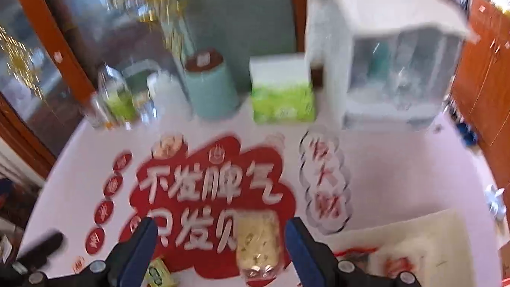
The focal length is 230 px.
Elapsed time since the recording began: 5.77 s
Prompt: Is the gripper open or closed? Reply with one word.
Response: Open

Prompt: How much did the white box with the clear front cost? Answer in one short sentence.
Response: I can't tell its price from a photo.

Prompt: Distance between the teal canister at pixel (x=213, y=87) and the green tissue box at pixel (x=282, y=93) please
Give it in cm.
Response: roughly 14.3 cm

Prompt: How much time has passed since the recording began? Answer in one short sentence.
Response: 5.77 seconds have passed since the recording began.

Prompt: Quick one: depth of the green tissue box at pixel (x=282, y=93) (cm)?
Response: roughly 43.8 cm

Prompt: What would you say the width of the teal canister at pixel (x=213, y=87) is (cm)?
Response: roughly 10.6 cm

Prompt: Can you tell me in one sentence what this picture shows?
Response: A robot gripper reaches over a light-colored table decorated with red and white Chinese lettering, with a packaged item near its fingers and several containers and a white cabinet-like box toward the back.

